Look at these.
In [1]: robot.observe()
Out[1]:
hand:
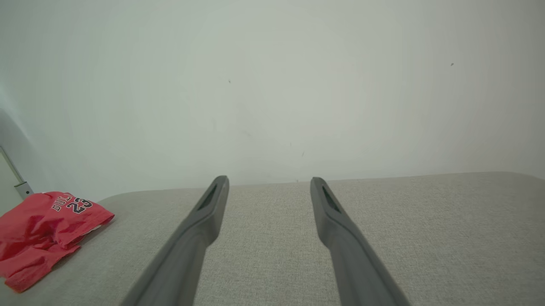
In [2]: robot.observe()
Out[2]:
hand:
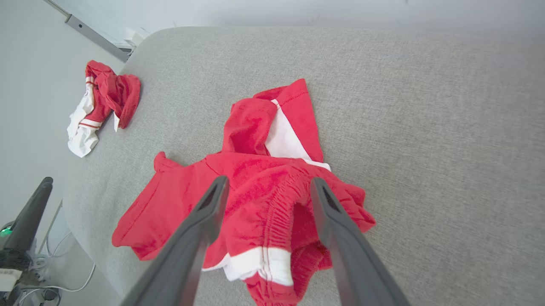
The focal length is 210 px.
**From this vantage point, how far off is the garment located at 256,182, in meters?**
0.145 m.

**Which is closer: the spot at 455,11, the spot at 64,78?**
The spot at 455,11.

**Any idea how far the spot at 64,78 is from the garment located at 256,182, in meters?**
1.054 m.

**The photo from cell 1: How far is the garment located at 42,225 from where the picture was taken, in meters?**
0.342 m.

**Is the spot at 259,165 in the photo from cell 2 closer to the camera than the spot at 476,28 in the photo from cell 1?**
Yes.

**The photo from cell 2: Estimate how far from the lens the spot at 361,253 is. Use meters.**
0.067 m.

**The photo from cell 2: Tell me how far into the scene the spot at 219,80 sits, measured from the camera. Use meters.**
0.314 m.

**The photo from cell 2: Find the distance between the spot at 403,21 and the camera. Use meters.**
0.383 m.

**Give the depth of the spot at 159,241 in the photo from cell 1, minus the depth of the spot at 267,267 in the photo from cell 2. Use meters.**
0.210 m.

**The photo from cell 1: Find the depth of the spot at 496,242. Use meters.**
0.227 m.

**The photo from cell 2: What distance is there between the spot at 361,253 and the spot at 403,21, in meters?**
0.479 m.

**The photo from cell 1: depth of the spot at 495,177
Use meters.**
0.358 m.

